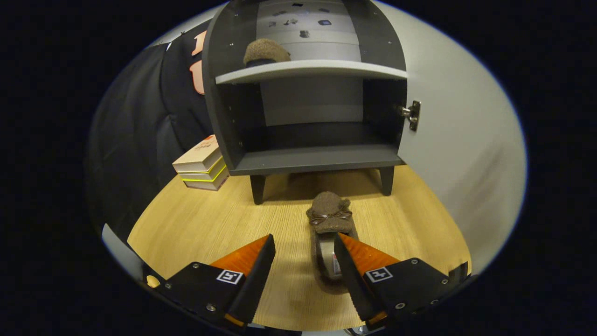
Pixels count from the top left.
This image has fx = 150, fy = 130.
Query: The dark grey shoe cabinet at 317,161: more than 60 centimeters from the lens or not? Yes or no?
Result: No
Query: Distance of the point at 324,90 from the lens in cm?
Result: 38.3
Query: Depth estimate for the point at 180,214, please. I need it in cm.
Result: 30.3
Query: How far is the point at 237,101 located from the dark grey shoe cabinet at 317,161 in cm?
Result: 20.7
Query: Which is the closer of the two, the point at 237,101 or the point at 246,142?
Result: point at 237,101
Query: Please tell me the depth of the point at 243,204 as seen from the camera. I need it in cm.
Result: 33.9
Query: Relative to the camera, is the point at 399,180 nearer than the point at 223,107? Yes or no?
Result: No
